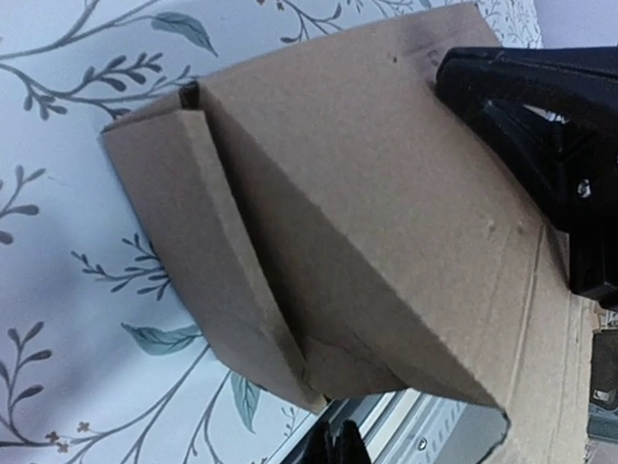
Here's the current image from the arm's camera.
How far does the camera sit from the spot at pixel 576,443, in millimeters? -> approx. 87 millimeters
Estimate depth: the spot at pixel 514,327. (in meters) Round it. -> approx. 0.09 meters
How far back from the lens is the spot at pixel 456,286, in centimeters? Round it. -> approx. 8 centimeters
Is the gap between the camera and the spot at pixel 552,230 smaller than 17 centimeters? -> yes
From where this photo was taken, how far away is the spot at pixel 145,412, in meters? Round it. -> approx. 0.12 meters
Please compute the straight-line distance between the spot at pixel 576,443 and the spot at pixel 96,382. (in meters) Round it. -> approx. 0.14 meters
